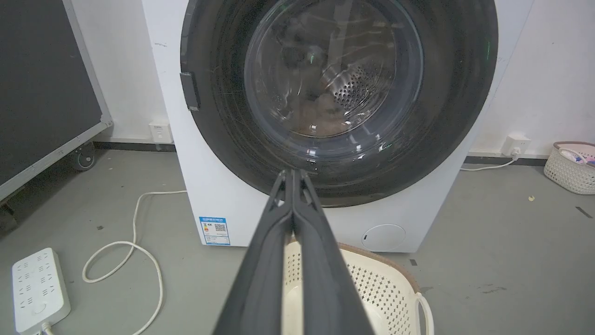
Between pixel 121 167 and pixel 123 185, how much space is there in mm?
161

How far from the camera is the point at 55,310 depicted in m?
0.476

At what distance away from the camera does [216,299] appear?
54.4 centimetres

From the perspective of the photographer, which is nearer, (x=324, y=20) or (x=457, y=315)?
(x=324, y=20)

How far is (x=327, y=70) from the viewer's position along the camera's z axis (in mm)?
422

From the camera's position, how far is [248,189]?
1.726 ft

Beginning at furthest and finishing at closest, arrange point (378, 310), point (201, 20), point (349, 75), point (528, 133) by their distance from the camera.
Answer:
point (528, 133) → point (378, 310) → point (349, 75) → point (201, 20)

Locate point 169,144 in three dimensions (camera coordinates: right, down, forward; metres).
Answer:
(-0.616, -0.086, 1.097)

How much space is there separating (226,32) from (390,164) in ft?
1.199

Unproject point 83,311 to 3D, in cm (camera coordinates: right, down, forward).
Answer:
(-50.4, 35.6, 50.6)

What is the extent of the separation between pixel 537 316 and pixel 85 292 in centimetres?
114.0

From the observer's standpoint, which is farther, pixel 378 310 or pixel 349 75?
pixel 378 310

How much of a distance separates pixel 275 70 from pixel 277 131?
4.80 inches

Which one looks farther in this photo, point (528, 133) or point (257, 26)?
point (528, 133)

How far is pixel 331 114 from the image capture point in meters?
0.469

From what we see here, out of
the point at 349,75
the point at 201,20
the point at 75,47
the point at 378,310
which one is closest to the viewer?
the point at 201,20

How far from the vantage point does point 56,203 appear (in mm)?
812

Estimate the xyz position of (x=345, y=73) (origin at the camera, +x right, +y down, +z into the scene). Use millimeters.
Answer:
(93, -166, 424)

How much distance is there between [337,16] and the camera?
0.364m

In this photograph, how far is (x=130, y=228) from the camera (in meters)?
0.721

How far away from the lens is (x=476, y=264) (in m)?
0.642

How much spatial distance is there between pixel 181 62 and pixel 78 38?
0.870m

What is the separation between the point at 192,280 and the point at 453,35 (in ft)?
2.471
